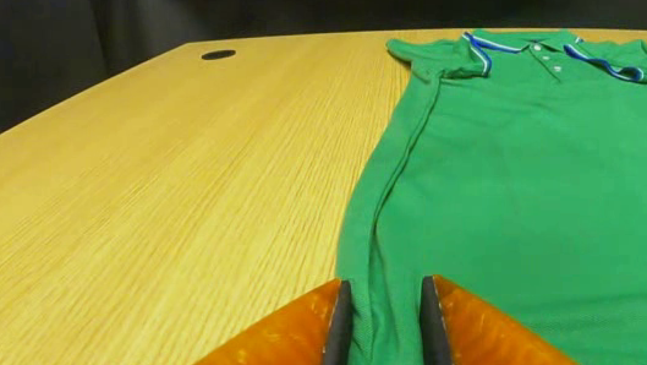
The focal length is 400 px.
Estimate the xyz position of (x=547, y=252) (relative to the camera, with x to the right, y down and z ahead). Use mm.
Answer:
(103, 42, 162)

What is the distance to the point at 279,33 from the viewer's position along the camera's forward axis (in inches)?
28.66

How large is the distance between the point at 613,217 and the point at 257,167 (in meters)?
0.23

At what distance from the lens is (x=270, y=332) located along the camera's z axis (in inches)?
4.69

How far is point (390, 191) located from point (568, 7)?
0.62m

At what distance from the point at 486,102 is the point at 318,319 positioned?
0.852 feet

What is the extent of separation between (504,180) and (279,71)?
336 mm

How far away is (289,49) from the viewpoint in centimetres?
56.0

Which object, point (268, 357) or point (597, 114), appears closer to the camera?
point (268, 357)

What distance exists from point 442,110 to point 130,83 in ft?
1.42

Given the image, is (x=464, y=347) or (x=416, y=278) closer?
(x=464, y=347)

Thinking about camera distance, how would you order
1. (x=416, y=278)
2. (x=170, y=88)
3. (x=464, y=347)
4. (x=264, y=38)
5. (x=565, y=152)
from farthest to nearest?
(x=264, y=38)
(x=170, y=88)
(x=565, y=152)
(x=416, y=278)
(x=464, y=347)

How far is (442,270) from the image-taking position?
0.17 meters

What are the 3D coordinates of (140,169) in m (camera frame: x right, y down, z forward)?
(-0.144, -0.006, 0.285)

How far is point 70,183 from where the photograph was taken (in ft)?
0.90

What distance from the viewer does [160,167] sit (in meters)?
0.29

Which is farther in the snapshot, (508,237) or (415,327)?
(508,237)

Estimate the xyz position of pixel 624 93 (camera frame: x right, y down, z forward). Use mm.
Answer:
(271, -80, 271)

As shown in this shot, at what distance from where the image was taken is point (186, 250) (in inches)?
8.06

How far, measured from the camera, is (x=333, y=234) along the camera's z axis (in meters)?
0.20

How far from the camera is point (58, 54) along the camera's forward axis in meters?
0.66

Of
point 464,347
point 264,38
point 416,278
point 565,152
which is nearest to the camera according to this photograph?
point 464,347

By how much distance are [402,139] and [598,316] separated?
0.19 meters
